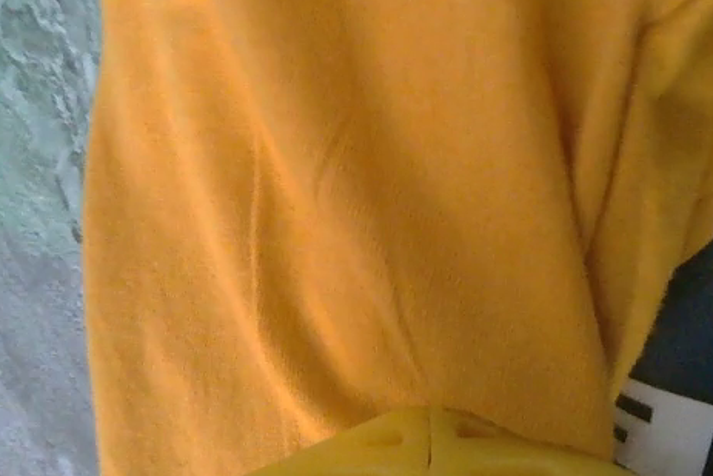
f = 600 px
Query: Calculate the tool-frame translation, excluding approach, that aligns the gripper with the orange cloth near (413, 119).
Result: left 0.2 cm, then up 4.8 cm
